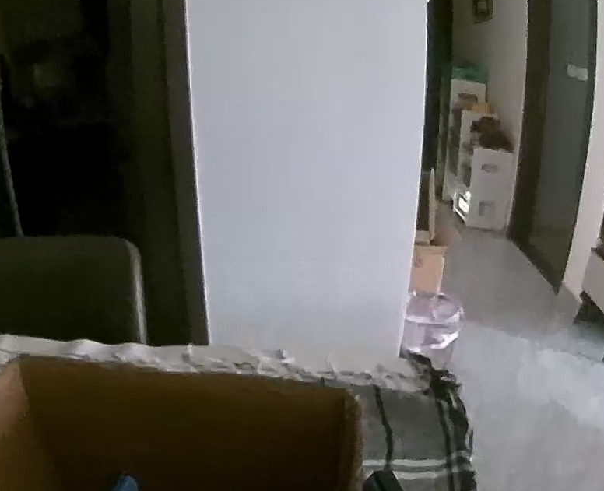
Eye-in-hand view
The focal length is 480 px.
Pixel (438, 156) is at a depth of one hundred forty-four inches.
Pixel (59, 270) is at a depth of twenty-four inches.
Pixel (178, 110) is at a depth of forty-seven inches.
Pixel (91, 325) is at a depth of twenty-four inches.
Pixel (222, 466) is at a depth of eleven inches.
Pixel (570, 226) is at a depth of ninety-six inches.
